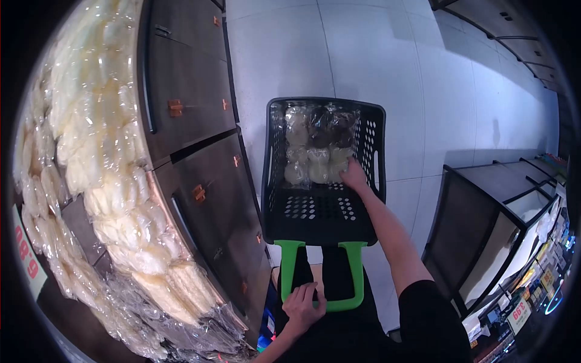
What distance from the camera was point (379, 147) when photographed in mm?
559

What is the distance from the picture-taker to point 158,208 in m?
0.359

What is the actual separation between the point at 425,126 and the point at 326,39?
2.684 feet

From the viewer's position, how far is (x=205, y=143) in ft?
2.031

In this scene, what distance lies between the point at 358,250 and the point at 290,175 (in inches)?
18.47

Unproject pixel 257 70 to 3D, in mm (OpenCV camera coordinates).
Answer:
(-234, -678, 907)

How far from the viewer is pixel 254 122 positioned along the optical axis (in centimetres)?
103.3

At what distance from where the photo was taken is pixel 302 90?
37.03 inches

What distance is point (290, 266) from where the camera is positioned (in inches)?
20.06

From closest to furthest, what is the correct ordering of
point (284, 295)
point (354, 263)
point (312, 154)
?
point (284, 295)
point (354, 263)
point (312, 154)

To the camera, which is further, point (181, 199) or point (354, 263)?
point (354, 263)

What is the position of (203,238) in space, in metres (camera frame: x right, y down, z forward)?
(-0.299, 0.162, 0.527)

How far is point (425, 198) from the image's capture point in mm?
1166

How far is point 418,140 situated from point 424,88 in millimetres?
352

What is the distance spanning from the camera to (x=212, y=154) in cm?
67.8

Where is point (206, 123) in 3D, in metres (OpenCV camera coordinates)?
(-0.342, -0.243, 0.608)

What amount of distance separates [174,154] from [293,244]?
1.456 ft

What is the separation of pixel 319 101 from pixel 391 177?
783 millimetres

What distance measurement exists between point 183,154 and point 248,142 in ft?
2.089

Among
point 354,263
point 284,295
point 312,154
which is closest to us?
point 284,295

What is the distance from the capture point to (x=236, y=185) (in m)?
0.890

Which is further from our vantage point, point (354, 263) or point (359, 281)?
point (354, 263)
